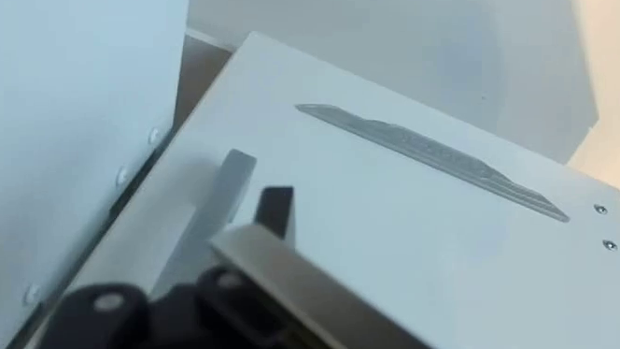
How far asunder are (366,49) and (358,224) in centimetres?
19.0

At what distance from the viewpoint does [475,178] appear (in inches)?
14.78

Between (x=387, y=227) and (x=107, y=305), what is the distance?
0.745 ft

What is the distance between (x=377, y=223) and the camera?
320mm

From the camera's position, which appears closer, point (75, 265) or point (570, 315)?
point (75, 265)

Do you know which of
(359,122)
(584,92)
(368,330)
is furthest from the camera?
(584,92)

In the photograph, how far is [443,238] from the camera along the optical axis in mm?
328

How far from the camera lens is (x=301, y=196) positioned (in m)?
0.316

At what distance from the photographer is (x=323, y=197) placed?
1.051 feet

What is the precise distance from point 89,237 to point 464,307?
15.7 cm

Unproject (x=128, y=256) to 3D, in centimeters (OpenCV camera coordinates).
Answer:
(-6.6, 3.0, 26.0)

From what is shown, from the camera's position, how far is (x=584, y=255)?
0.356m

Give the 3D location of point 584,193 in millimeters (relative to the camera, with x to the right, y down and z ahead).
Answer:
(165, 11, 405)

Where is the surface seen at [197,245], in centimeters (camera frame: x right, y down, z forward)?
(-3.9, 2.5, 24.8)

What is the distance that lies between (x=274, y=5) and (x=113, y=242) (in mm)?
251

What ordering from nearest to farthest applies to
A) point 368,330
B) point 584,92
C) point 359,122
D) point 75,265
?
1. point 368,330
2. point 75,265
3. point 359,122
4. point 584,92

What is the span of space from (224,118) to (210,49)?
0.098 metres

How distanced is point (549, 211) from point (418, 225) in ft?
0.303

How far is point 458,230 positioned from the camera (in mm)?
337

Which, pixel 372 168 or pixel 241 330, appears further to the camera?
pixel 372 168

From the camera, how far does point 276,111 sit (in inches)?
14.13

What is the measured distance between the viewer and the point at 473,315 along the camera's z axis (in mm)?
298
